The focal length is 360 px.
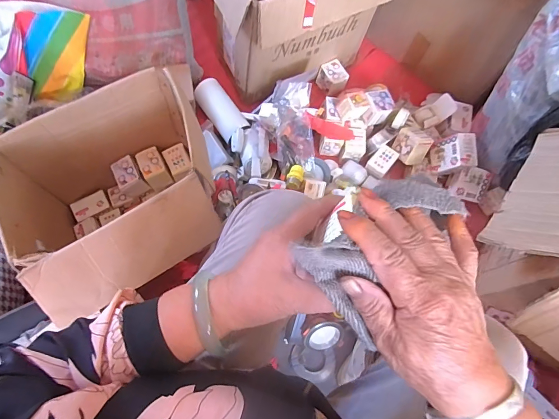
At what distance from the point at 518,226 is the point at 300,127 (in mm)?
498

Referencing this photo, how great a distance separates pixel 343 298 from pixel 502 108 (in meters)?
0.79

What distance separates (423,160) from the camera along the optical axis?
101.5 cm

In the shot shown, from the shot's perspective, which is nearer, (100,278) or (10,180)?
(100,278)

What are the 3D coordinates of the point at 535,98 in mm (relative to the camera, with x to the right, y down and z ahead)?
(496, -210, 825)

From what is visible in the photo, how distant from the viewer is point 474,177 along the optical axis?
1.00 m

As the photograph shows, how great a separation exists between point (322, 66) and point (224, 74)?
293mm

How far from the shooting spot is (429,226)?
0.28m

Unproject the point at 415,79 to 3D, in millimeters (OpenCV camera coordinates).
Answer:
(386, -371, 1181)

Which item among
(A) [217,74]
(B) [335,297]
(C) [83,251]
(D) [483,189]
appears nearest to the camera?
(B) [335,297]

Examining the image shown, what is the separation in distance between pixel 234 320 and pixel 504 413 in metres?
0.19

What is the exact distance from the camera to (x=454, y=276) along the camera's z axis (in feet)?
0.84

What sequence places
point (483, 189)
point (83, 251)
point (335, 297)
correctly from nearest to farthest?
point (335, 297) → point (83, 251) → point (483, 189)

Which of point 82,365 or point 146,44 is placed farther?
point 146,44

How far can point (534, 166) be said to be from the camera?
0.77m

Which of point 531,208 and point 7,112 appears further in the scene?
point 7,112

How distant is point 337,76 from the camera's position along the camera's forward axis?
1.07m

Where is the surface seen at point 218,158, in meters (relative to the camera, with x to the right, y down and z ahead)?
(-0.164, -0.125, 0.928)

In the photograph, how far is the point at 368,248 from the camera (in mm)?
246

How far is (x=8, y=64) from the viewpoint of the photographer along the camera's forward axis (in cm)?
82.6

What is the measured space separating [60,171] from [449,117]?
969 mm

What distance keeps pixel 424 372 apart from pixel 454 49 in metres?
1.00

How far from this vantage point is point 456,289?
0.817 ft
